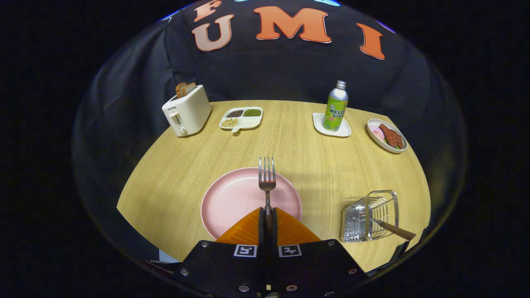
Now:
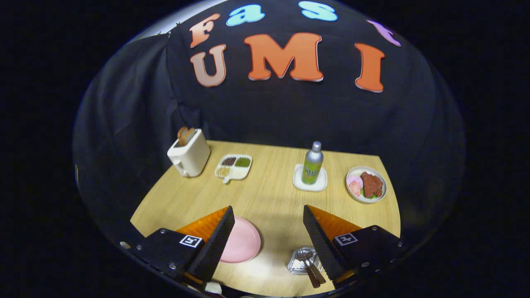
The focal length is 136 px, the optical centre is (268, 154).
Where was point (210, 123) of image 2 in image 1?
[209, 88]
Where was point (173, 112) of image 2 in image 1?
[167, 81]
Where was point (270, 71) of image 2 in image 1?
[279, 33]
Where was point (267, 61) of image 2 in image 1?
[277, 25]
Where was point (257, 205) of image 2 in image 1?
[280, 153]
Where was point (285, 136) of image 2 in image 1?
[293, 94]
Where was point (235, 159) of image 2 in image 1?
[242, 111]
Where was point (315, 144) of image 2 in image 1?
[340, 81]
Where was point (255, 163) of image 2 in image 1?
[267, 113]
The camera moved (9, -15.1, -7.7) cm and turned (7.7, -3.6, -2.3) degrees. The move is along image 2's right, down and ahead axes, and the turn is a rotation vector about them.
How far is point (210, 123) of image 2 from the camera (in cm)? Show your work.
Same point in image 1: (209, 88)
Lens distortion: too large to triangulate
Depth ≈ 87.5 cm
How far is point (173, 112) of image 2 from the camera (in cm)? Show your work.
Same point in image 1: (167, 81)
Lens distortion: too large to triangulate
Depth ≈ 81.9 cm
